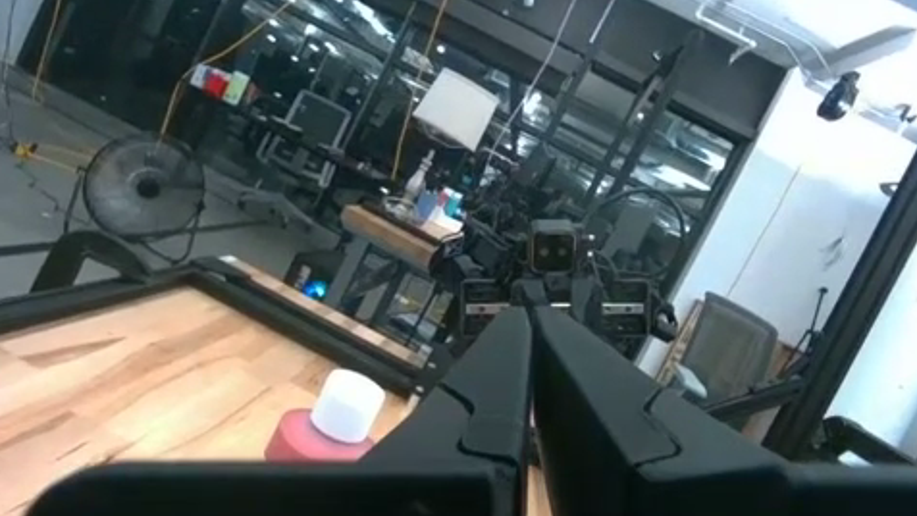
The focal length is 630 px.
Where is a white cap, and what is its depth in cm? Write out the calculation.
Pixel: (349, 401)
Endpoints: (334, 437), (361, 375)
Size in the image = √((361 − 334)² + (437 − 375)²) = 68 px
Physical size ≈ 2.8 cm
Distance from the camera = focal length × physical size / size in the image = 630 × 2.8 / 68 = 25.9 cm
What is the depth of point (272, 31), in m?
3.947
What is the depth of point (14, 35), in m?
3.757
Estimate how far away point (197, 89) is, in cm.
370.7
